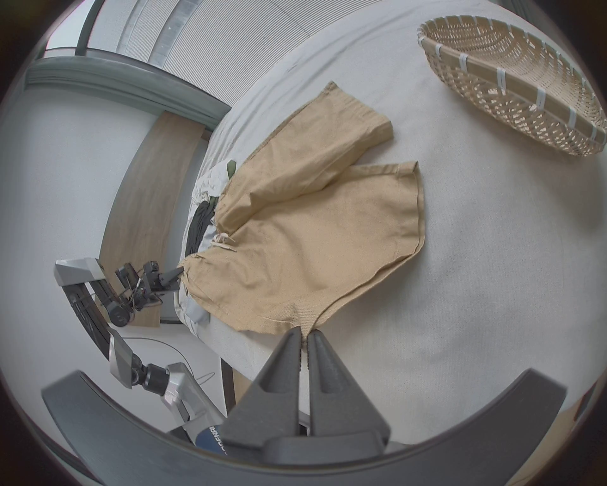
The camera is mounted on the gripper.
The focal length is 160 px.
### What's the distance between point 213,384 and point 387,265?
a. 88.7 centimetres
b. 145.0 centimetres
b

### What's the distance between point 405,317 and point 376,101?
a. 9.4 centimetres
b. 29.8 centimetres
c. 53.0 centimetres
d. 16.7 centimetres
b

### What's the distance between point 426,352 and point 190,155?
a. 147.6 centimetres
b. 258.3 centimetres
a

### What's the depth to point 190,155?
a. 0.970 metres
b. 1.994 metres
a

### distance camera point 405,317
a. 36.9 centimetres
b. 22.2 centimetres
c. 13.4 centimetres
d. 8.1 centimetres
c

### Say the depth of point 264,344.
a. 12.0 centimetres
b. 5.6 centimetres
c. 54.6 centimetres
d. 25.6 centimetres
d

